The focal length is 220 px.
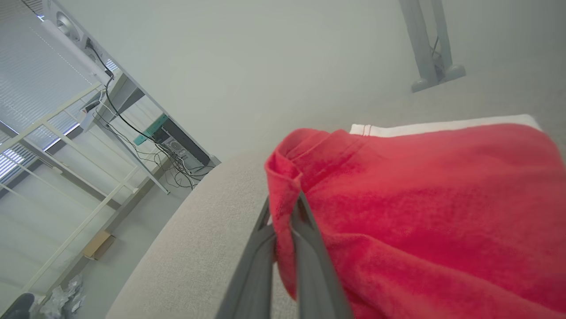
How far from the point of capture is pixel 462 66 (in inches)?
19.26

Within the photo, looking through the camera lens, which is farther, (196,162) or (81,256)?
(81,256)

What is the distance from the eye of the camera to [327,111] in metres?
0.702

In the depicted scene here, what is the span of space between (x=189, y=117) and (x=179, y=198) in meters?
0.914

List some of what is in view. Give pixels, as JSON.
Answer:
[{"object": "garment", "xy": [398, 212]}]

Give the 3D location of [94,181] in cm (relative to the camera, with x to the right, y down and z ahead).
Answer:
(-191.2, 3.3, 216.5)

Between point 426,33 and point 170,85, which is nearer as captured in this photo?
point 426,33

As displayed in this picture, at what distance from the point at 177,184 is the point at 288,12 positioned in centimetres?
165.9

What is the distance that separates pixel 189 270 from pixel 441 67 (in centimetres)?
68.2

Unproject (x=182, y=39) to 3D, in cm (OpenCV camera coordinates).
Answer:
(-32.6, -45.2, 69.3)

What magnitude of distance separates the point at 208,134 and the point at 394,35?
2.664ft

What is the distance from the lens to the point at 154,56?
78.6cm

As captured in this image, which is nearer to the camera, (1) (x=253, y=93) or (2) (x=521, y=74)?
(2) (x=521, y=74)

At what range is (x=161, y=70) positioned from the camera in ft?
2.708

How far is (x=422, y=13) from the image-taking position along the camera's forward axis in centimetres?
44.9

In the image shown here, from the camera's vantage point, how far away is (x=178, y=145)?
5.138 ft

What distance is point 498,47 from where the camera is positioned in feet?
1.438

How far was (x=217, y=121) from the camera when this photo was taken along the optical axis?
3.056 ft
